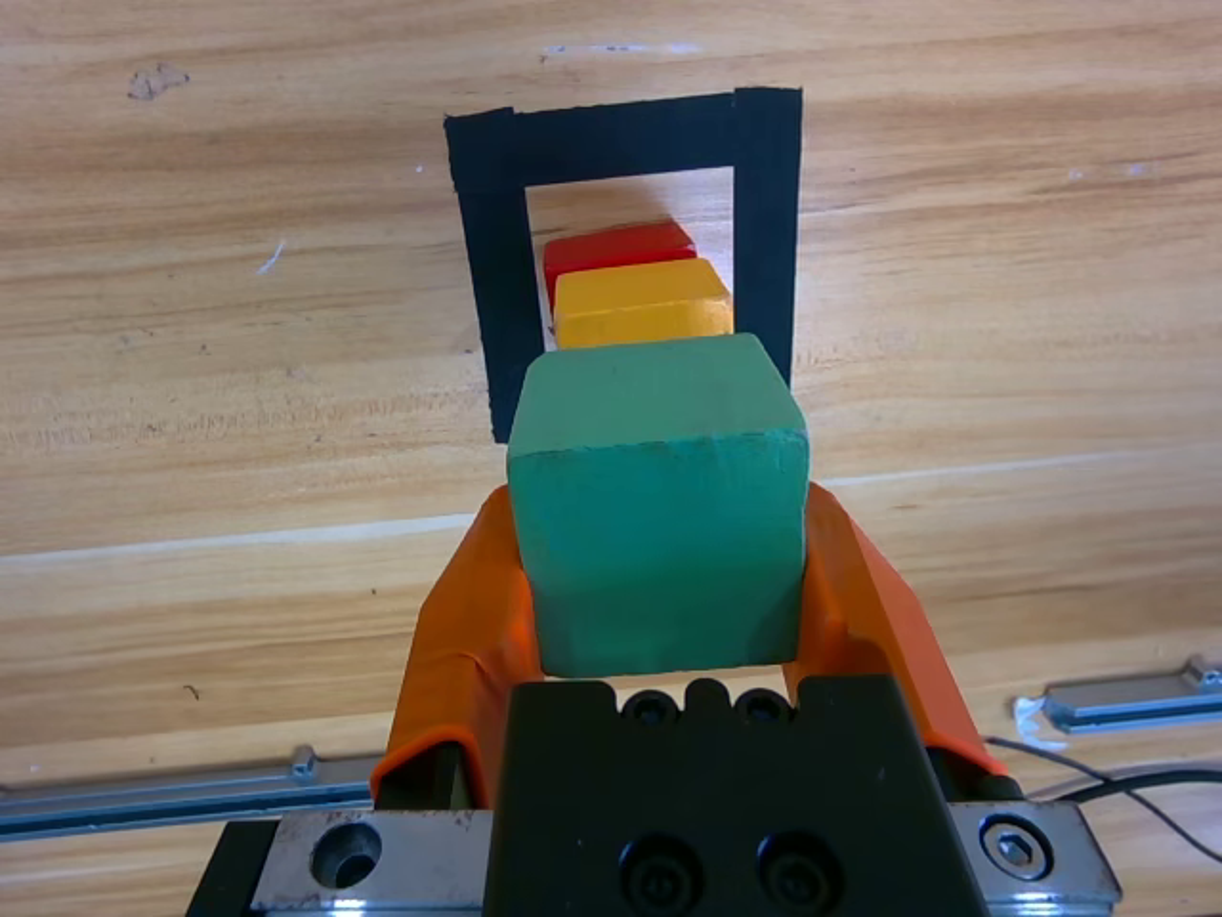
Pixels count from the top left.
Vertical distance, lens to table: 9.3 in
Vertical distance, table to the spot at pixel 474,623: 6.1 in
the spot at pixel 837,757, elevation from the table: 7.4 in
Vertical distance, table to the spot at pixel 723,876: 7.8 in
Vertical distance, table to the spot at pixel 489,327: 0.0 in
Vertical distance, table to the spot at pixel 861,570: 6.0 in
